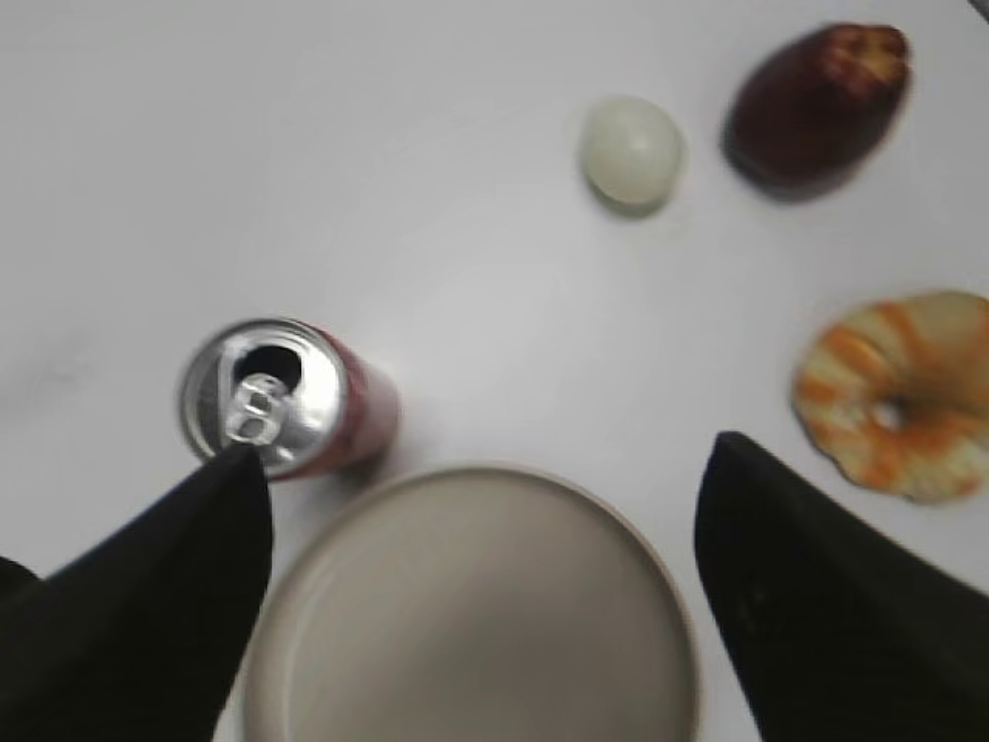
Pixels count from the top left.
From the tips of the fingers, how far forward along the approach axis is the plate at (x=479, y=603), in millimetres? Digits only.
177

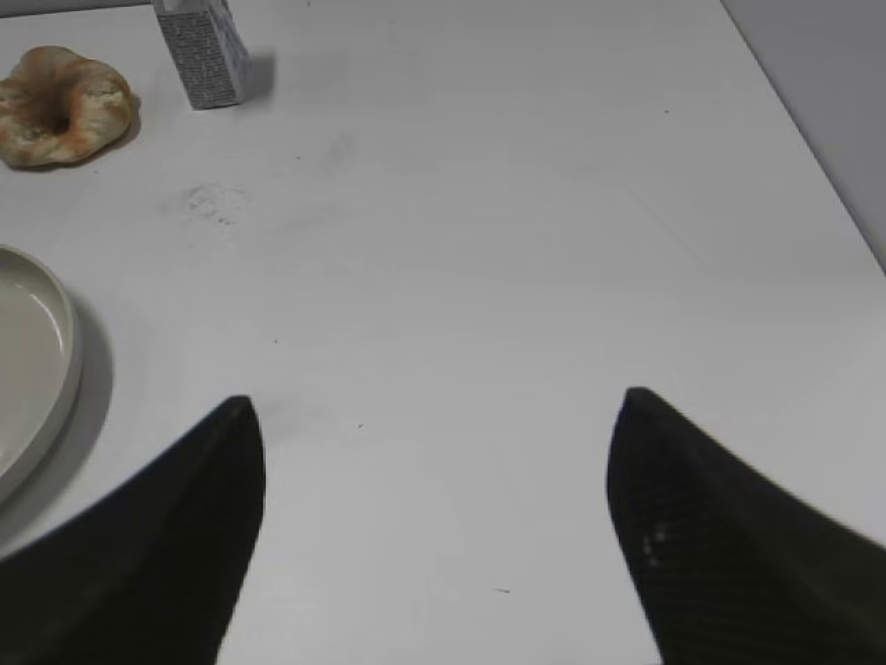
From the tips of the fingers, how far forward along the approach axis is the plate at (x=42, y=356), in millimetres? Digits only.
261

